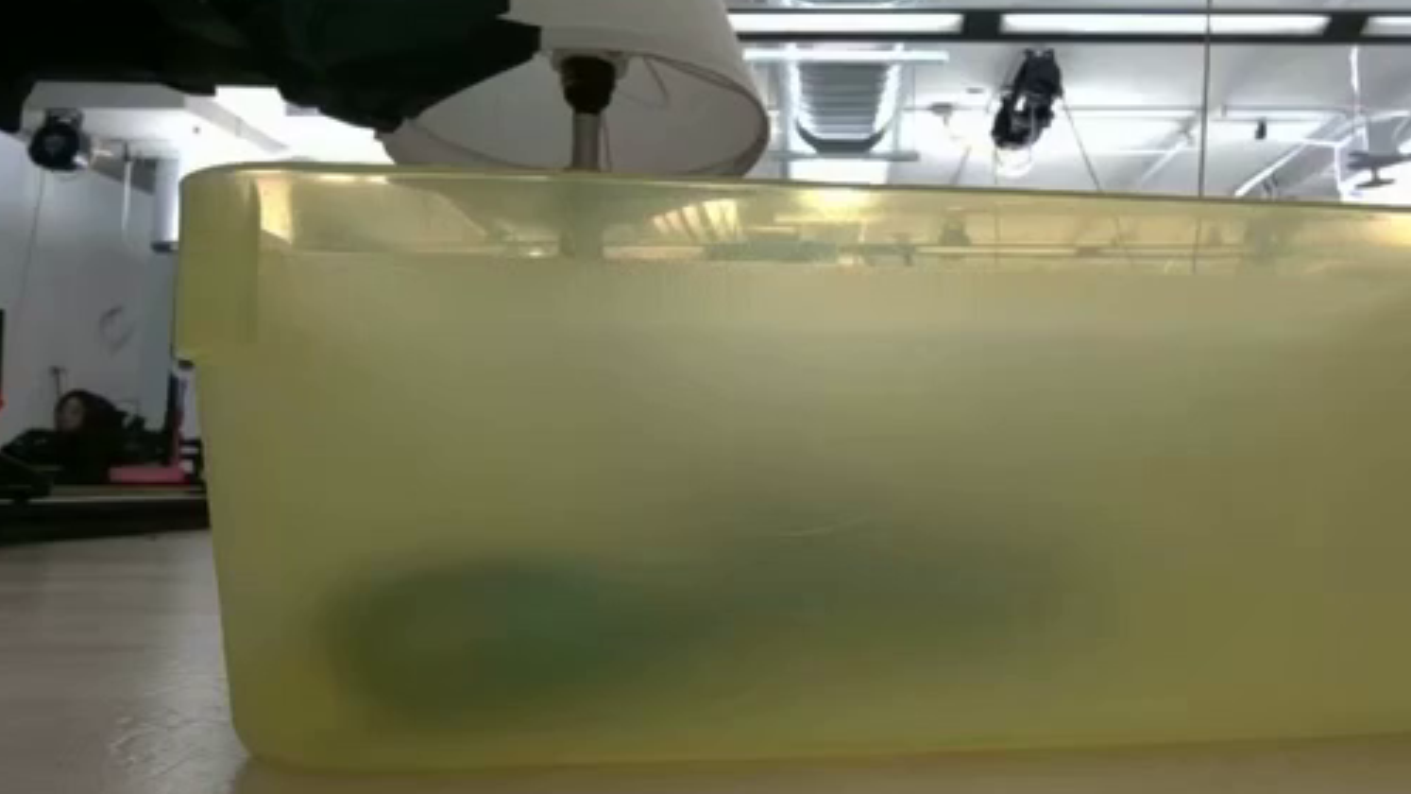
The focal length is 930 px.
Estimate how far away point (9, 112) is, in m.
0.367
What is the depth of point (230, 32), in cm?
29.4
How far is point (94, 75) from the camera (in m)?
0.360
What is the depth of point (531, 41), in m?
0.406
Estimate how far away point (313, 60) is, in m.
0.332
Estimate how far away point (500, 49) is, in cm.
40.5
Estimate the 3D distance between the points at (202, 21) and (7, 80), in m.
0.156
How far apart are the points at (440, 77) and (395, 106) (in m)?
0.025
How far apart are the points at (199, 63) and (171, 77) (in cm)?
1.8
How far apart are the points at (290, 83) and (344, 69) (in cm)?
3.2
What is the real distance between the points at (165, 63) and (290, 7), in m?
0.082
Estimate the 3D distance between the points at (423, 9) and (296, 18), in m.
0.042
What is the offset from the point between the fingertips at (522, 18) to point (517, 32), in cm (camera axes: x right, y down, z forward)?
-1.1, -0.4, 2.7
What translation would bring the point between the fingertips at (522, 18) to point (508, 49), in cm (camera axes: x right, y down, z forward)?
-1.5, 0.3, 2.7
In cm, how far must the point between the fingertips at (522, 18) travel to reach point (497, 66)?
3.8
